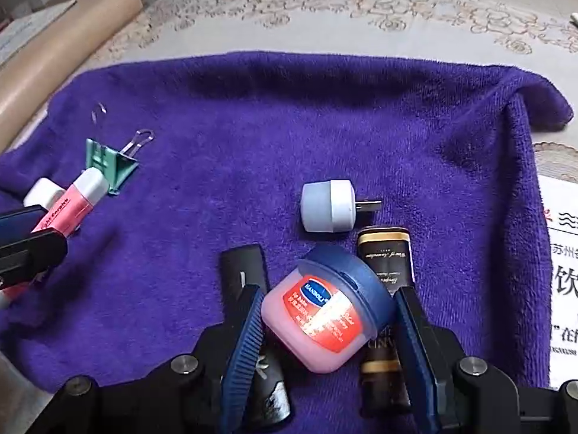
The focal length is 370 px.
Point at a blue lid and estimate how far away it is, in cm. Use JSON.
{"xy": [346, 265], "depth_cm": 11.4}
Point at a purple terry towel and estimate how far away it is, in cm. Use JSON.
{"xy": [428, 137], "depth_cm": 19.8}
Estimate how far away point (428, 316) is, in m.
0.14
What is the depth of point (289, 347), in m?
0.10
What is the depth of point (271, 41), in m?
0.30
